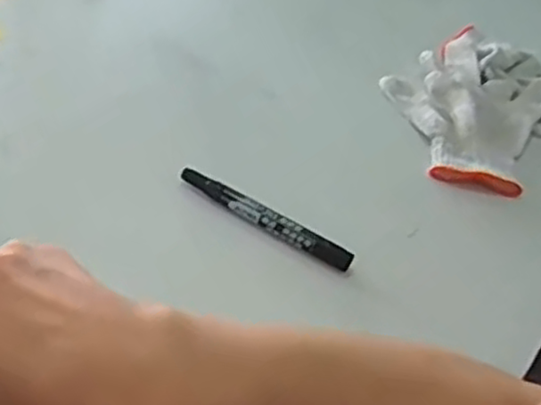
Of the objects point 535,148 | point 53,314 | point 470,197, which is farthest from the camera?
point 535,148

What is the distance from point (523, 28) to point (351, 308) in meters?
0.65

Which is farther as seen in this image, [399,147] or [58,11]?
[58,11]

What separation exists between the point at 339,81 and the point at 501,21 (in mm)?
450

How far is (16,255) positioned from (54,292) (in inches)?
1.12

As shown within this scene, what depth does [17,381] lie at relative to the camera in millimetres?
255

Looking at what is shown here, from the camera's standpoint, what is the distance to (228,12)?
2.433 ft

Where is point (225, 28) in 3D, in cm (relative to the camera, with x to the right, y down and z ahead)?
(-4.6, -17.7, 71.9)

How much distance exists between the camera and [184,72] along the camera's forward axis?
2.141 ft

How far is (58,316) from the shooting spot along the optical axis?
26.6 centimetres

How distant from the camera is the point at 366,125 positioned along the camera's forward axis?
0.62m

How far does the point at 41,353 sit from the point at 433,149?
1.361ft

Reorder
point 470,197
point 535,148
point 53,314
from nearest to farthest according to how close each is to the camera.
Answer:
point 53,314 → point 470,197 → point 535,148

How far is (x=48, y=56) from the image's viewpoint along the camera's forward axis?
2.017 feet

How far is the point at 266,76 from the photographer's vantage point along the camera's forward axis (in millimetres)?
646

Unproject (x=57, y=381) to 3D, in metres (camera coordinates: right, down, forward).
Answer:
(-0.078, 0.066, 0.255)

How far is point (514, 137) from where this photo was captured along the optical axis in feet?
2.07

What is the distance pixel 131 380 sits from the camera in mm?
261

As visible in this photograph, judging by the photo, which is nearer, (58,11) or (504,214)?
(504,214)

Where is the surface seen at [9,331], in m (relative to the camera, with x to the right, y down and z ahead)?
(-0.098, 0.049, 0.259)

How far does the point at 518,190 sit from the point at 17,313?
1.415 feet

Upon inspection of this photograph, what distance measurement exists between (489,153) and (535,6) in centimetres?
45.3
